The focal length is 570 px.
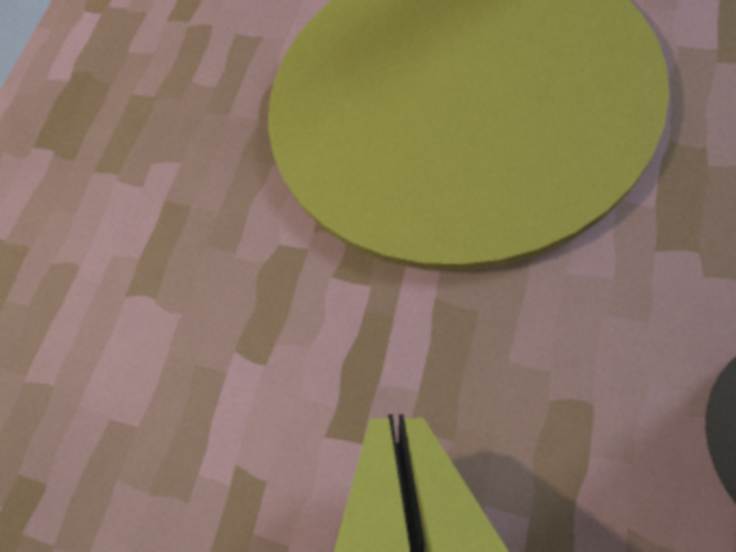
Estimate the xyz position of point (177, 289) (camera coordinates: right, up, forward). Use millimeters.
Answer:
(-48, -3, 144)

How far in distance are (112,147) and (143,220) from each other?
29 millimetres

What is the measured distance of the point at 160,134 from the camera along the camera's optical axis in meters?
0.165

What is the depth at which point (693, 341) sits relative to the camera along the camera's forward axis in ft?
0.390

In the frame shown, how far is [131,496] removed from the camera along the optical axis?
0.410 feet

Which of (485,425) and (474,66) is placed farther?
(474,66)

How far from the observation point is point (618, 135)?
13.5 cm

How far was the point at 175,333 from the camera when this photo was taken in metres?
0.139

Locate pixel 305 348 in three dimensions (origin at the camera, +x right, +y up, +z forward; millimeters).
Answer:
(-14, -17, 132)

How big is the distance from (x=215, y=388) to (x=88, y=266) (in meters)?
0.052

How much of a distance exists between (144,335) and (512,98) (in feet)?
0.355

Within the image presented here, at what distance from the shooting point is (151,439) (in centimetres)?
12.9

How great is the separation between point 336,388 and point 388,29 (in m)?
0.100

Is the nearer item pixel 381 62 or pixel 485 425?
pixel 485 425

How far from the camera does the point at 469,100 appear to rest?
146mm

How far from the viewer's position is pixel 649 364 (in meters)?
0.118
